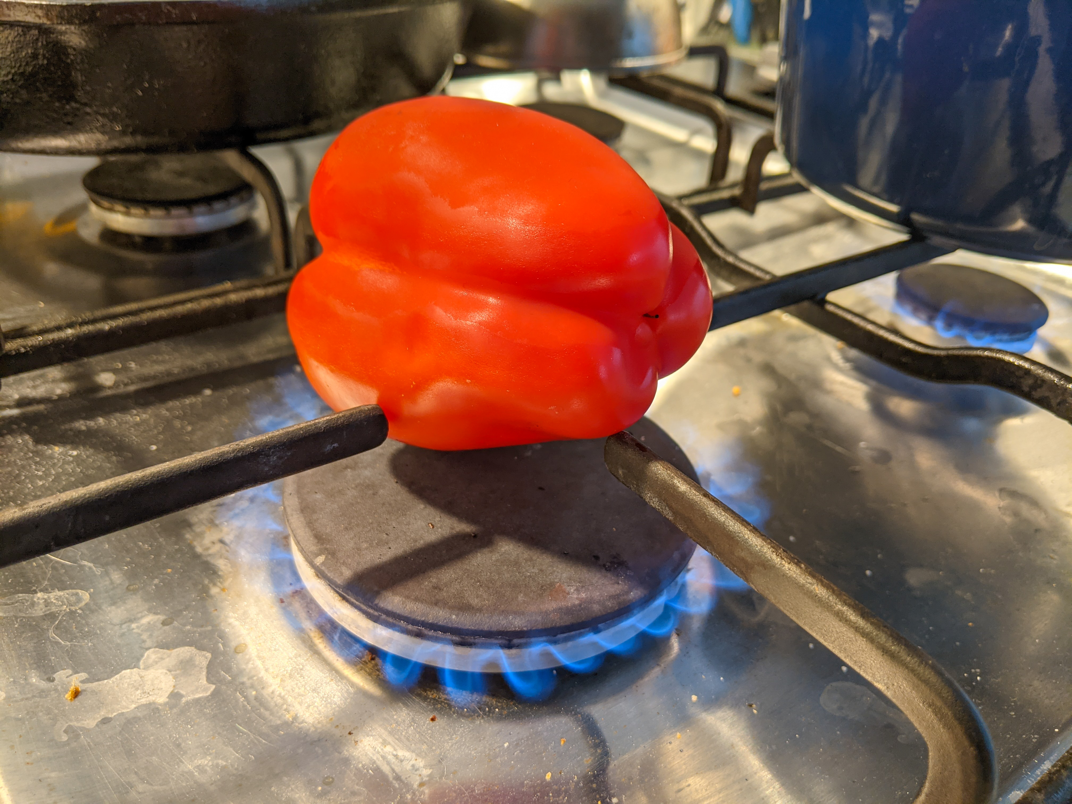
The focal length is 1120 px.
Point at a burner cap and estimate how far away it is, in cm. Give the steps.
Location: (486, 549)
Endpoints: (293, 539), (691, 552)
Apparent size = sqrt((691 - 293)^2 + (552 - 539)^2) = 398 px
Physical size: about 9.4 cm
Distance from the camera = focal length * physical size / apparent size = 1120 * 9.4 / 398 = 26.5 cm
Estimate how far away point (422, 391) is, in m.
0.262
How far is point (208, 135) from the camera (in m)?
0.319
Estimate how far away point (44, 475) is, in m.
0.296
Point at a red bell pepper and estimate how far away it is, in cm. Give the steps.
Location: (490, 280)
Endpoints: (316, 231), (706, 331)
Apparent size = sqrt((706 - 316)^2 + (331 - 231)^2) = 403 px
Physical size: about 9.3 cm
Distance from the camera = focal length * physical size / apparent size = 1120 * 9.3 / 403 = 25.8 cm
